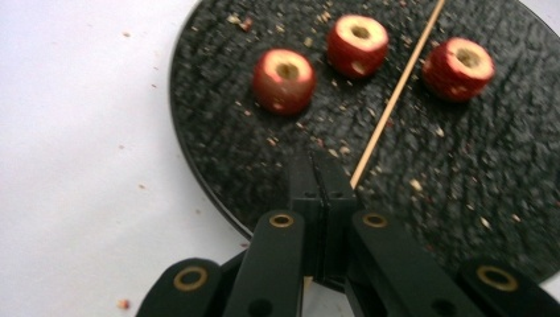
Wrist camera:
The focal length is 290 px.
Question: Quick one: depth of the plate @ column 218, row 164?
a: 30.4 centimetres b: 11.5 centimetres c: 18.7 centimetres
Answer: b

Question: Tell me if point column 523, row 45 is nearer to the camera than 25 centimetres.
a: No b: Yes
Answer: b

Question: From this vantage point, how far off is point column 90, row 234?
a: 23.5 centimetres b: 3.1 centimetres c: 6.1 centimetres d: 11.9 centimetres
Answer: d

Question: What's the depth of the fruits @ column 284, row 79 in this frame?
a: 12.5 centimetres b: 18.5 centimetres c: 27.3 centimetres d: 40.2 centimetres
Answer: a

Question: What's the camera depth reading for the skewer @ column 394, row 99?
a: 26.0 centimetres b: 15.0 centimetres
Answer: b

